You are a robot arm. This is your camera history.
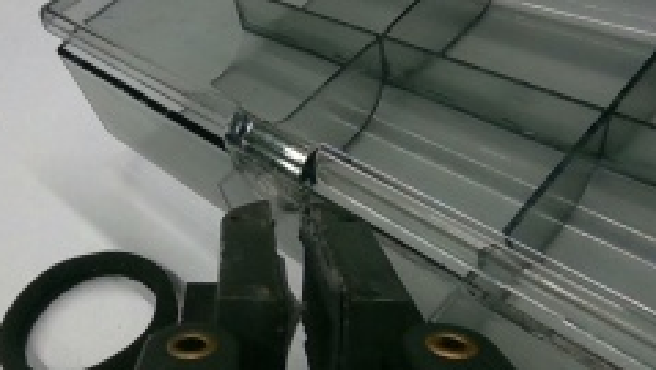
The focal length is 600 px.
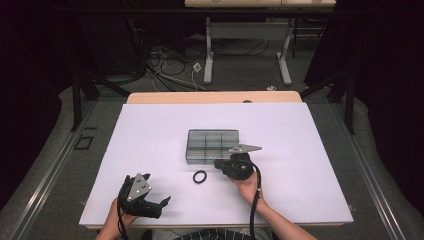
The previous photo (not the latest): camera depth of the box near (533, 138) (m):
0.157
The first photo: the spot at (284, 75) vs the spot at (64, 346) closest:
spot at (64, 346)
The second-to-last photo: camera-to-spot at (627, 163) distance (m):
0.143
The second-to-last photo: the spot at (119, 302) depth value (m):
0.153
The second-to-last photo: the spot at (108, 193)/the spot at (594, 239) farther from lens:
spot at (108, 193)
